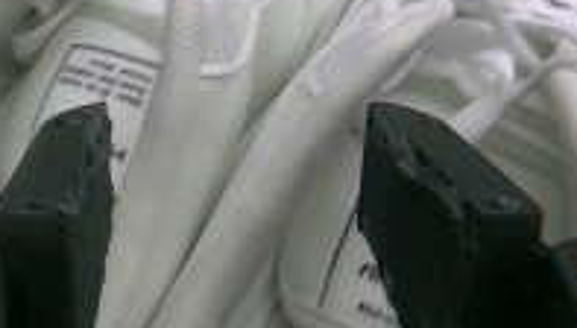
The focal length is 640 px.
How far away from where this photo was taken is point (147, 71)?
17.0cm

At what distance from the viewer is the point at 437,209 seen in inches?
3.22

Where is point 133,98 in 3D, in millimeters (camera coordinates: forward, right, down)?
(168, -42, -18)

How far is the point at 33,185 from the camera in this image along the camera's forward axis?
0.075 meters

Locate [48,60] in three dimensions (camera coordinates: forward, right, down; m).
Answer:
(0.175, -0.069, -0.030)

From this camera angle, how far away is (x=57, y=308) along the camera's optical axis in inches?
2.84

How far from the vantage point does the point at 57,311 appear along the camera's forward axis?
0.072 meters

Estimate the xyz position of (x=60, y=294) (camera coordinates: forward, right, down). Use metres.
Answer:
(0.072, -0.026, 0.015)

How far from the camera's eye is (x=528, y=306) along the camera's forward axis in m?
0.078

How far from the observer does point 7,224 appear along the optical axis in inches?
2.70

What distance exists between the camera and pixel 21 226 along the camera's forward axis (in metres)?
0.069

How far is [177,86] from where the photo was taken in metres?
0.125
